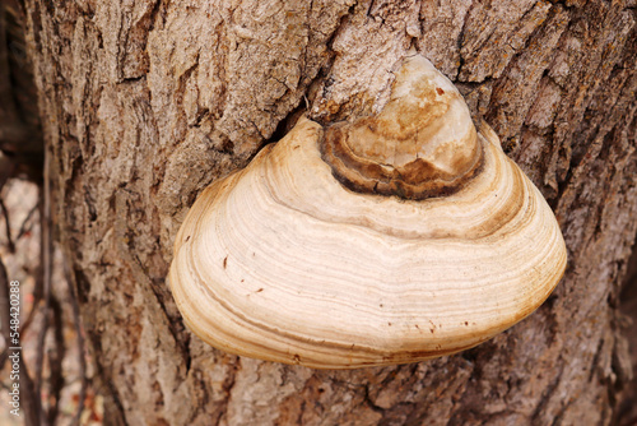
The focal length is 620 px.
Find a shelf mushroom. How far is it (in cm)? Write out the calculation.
Position in the image: (368, 239)
Endpoints: (170, 281), (544, 200)
Size in the image = √((544 - 170)² + (281 - 200)²) = 383 px
Real size ≈ 19.0 cm
Depth = focal length × real size / size in the image = 620 × 19.0 / 383 = 30.8 cm
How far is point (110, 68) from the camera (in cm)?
37.4
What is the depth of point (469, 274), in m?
0.294
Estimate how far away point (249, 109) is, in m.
0.358
